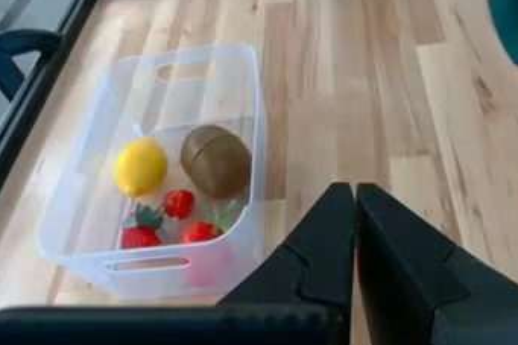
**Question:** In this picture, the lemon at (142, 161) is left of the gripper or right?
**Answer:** Going by the photo, left.

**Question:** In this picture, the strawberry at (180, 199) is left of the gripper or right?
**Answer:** Going by the photo, left.

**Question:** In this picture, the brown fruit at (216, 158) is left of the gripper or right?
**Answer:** Going by the photo, left.

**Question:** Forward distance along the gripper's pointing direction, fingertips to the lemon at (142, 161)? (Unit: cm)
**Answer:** 29.1 centimetres ahead.

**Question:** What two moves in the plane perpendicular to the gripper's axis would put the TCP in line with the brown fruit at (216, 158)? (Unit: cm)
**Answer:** It's 9.2 centimetres left and 10.7 centimetres down in the gripper's frame.

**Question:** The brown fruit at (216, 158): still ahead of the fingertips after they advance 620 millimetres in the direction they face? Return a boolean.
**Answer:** false

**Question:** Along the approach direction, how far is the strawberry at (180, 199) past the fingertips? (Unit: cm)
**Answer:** The strawberry at (180, 199): 26.9 centimetres.

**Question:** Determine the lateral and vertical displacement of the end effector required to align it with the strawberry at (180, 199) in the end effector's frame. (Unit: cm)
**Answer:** The in-plane displacement from the gripper axis to the strawberry at (180, 199) amounts to 12.6 centimetres left and 14.5 centimetres down.

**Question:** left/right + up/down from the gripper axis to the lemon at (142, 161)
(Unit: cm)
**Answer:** The sideways and vertical offset from the gripper's axis to the lemon at (142, 161) is 16.2 centimetres left and 12.1 centimetres down.

